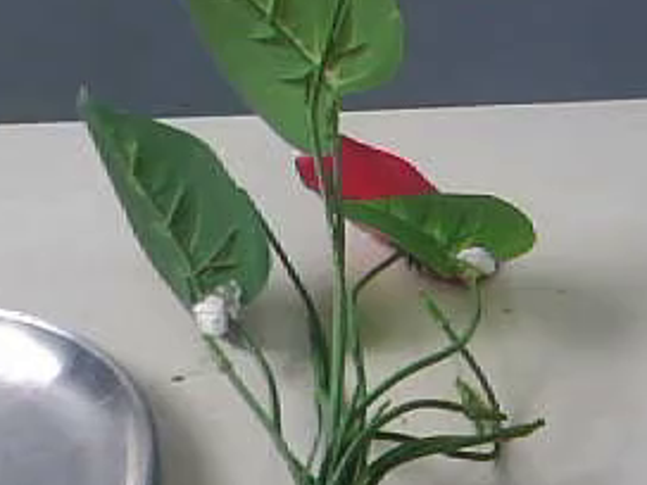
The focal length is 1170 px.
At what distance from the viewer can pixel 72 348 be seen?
0.469m

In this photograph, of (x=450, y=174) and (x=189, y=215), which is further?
(x=450, y=174)

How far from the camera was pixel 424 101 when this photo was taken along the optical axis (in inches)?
38.63

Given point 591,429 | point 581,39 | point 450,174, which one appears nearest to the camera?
point 591,429

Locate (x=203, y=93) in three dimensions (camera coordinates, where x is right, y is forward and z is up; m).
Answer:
(-0.095, 0.981, 0.119)

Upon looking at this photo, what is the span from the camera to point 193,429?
17.28 inches

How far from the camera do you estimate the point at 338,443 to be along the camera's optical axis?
36.7 cm

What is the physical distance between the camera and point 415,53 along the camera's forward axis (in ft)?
3.148

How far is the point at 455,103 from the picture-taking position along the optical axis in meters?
0.981

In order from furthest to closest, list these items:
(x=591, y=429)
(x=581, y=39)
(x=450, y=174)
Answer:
(x=581, y=39), (x=450, y=174), (x=591, y=429)

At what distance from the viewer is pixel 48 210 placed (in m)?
0.602

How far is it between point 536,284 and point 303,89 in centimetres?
14.9

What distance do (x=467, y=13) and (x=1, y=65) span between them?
0.364 metres

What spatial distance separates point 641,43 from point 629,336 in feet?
1.782

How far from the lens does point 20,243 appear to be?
0.575 metres

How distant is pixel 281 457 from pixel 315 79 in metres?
0.133

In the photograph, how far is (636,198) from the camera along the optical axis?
566 millimetres

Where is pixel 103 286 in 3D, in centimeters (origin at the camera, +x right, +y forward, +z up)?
(-9.5, 53.4, -2.0)

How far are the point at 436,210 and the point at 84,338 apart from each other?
0.156 m

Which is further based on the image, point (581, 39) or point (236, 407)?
point (581, 39)

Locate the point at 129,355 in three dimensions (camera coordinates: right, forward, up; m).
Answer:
(-0.077, 0.486, -0.046)

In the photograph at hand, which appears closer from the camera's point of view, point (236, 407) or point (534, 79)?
point (236, 407)

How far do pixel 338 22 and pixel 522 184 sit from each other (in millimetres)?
204
